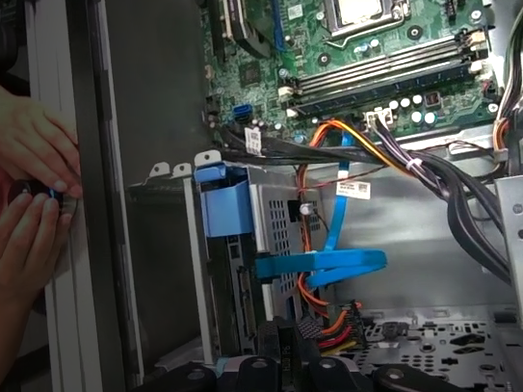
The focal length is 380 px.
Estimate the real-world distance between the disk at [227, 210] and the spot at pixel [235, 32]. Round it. 16 cm.
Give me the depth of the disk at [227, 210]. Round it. 21 cm.
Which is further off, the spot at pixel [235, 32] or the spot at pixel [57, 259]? The spot at pixel [57, 259].
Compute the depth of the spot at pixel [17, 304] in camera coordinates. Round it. 51 cm.
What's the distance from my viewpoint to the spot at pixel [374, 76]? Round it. 31 cm.
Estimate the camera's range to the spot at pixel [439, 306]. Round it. 31 cm.
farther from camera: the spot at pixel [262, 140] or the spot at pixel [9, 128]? The spot at pixel [9, 128].
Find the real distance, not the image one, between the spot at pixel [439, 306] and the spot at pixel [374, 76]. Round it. 20 cm.
